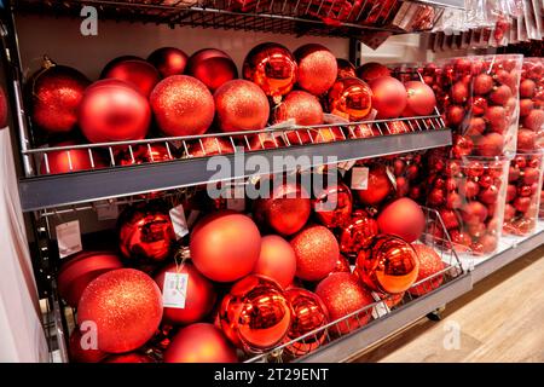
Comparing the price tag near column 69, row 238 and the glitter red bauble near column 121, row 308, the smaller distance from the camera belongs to the glitter red bauble.
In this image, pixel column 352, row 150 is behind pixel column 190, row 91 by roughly 0.153 m.
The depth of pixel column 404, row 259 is 0.988 m.
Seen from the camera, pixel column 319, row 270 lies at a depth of 1.033 m.
